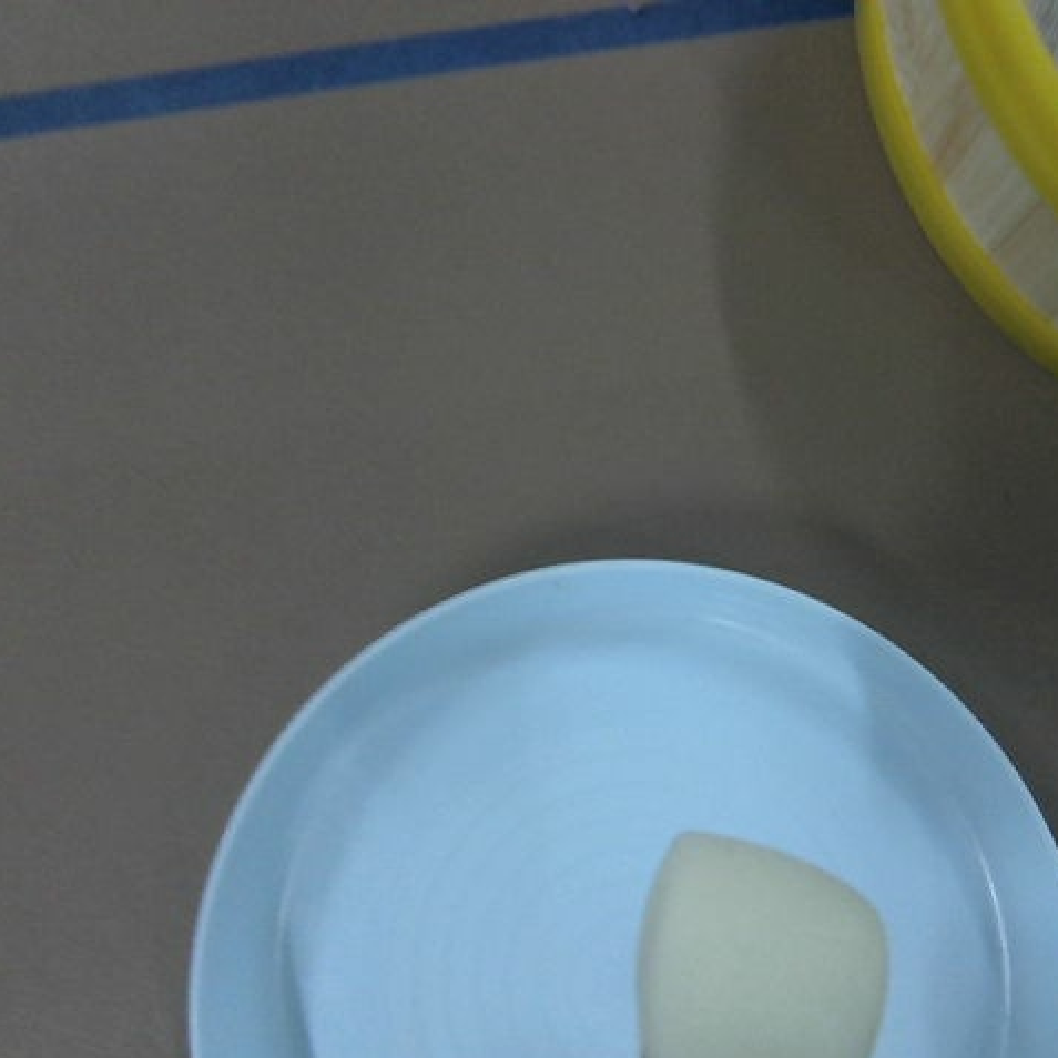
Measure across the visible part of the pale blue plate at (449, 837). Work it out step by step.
Actual span ~ 16.1 cm
Edge pixels: (236, 812), (1036, 812)
Span in the image = 1036 - 236 = 800 px
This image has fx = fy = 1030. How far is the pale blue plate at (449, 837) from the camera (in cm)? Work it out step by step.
Distance = focal length * actual span / span in the image = 1030 * 16.1 / 800 = 20.7 cm
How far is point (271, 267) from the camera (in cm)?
23.1
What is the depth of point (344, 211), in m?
0.231
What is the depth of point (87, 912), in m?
0.227
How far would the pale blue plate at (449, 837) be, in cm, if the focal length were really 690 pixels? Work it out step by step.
Distance = focal length * actual span / span in the image = 690 * 16.1 / 800 = 13.9 cm
